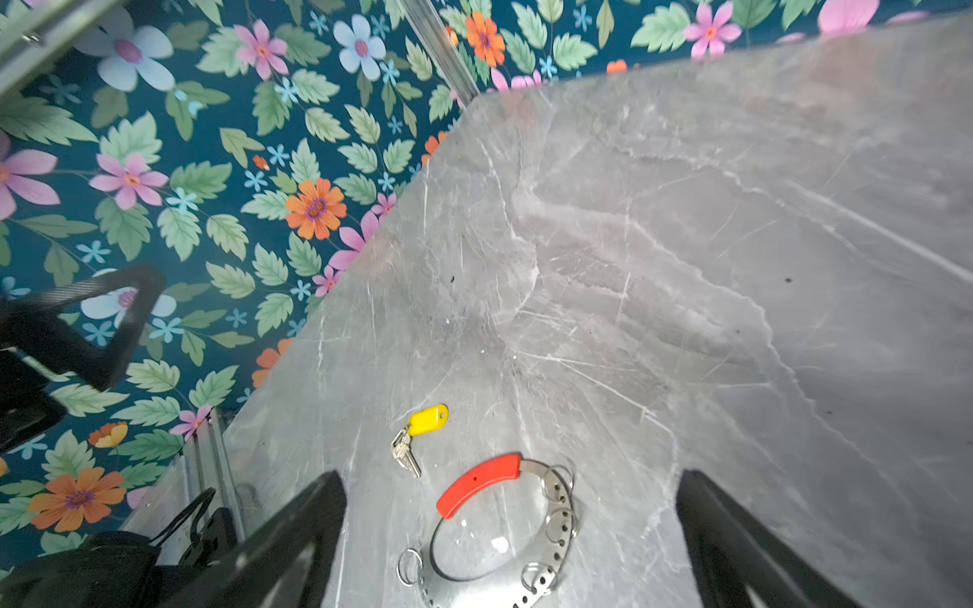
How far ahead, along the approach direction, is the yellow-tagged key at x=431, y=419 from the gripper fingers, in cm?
Looks like 18.4 cm.
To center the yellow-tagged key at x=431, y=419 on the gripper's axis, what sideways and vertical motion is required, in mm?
It's 74 mm left and 165 mm down.
